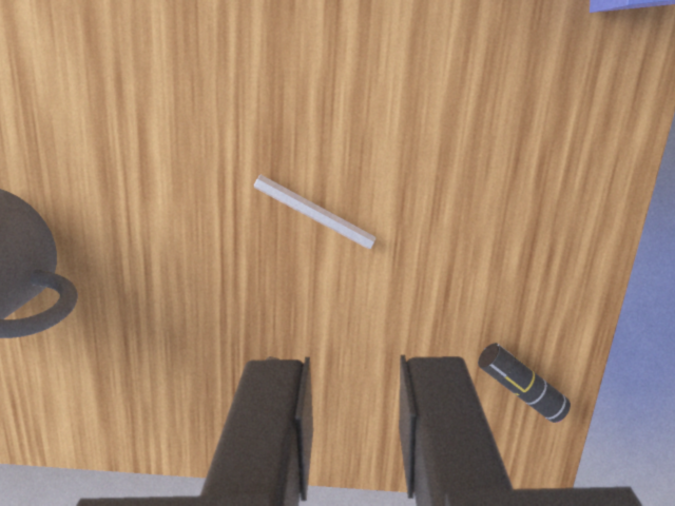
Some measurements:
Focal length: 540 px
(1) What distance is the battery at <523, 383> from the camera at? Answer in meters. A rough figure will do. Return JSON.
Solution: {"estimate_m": 0.36}
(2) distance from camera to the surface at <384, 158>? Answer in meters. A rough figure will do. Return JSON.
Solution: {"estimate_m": 0.33}
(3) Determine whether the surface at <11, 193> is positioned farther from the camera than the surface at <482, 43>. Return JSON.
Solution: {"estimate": true}
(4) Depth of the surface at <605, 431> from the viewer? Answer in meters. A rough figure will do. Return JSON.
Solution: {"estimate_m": 1.50}
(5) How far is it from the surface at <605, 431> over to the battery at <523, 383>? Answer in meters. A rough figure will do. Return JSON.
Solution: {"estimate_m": 1.37}
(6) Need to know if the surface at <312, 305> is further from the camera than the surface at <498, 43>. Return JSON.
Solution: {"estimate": true}
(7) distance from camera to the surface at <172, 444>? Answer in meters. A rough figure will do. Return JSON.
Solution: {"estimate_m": 0.42}
